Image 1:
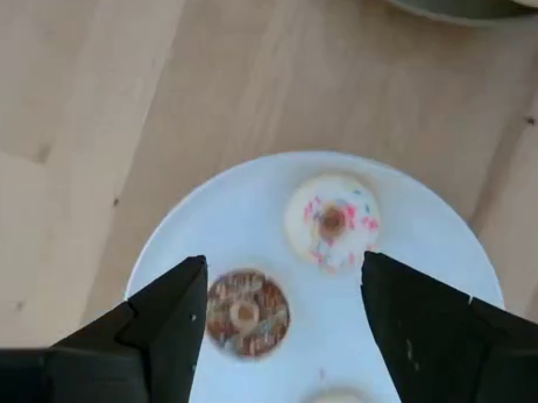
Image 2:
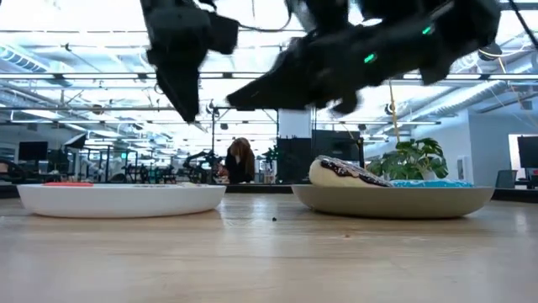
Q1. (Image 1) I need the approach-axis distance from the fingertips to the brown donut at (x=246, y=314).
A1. 66 mm

